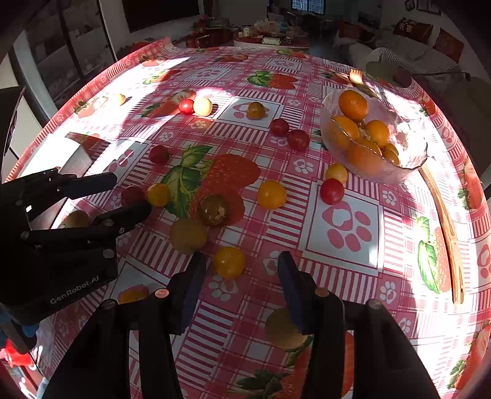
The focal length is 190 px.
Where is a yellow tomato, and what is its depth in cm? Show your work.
Position in the image: (272, 194)
Endpoints: (257, 195), (286, 195)
Size in the image = 286 - 257 = 29 px
Actual size ~ 2.1 cm
Depth = focal length * actual size / size in the image = 190 * 2.1 / 29 = 13.8 cm
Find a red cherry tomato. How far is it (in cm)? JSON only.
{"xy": [331, 193], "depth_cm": 13.3}
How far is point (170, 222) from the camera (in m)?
0.143
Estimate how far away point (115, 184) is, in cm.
15.7
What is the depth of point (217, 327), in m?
0.104
